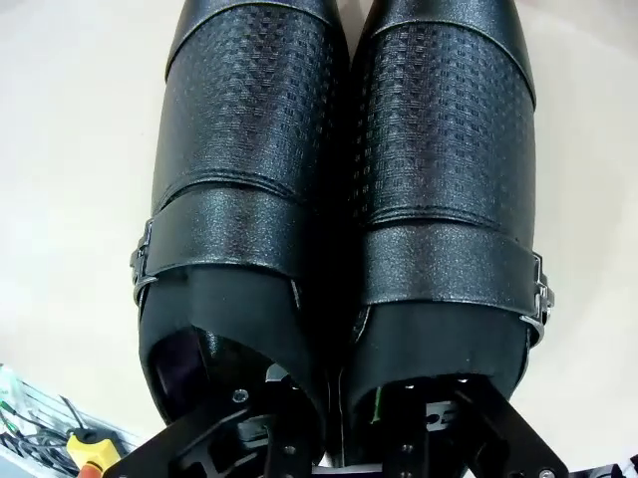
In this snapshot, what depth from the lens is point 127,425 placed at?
244 mm

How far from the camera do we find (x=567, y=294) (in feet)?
0.599

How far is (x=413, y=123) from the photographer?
0.100 m

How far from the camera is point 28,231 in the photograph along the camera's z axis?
20.1cm

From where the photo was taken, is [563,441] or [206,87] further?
[563,441]

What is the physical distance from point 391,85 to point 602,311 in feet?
0.676

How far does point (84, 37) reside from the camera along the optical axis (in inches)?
6.31

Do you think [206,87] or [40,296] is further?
[40,296]

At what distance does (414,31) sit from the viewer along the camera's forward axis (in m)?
0.100

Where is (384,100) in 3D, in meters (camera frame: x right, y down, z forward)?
(0.020, -0.045, 0.103)

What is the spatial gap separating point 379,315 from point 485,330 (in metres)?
0.029

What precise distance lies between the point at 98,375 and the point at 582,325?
35.0 centimetres

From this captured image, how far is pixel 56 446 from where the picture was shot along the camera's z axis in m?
0.441

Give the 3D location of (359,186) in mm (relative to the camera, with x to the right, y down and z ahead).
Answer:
(12, -18, 105)

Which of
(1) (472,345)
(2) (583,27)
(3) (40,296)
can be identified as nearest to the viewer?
(1) (472,345)

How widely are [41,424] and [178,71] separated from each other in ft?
2.213

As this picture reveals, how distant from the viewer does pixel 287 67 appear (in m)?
0.103

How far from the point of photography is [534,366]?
0.199m

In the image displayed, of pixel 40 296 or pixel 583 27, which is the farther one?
pixel 40 296

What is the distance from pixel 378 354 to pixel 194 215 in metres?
0.061

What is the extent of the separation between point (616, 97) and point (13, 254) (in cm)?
42.7

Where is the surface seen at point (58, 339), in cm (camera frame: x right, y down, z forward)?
(-20.7, 7.4, 22.6)

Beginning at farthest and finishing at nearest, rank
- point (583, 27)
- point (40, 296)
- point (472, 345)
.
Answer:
point (40, 296), point (583, 27), point (472, 345)
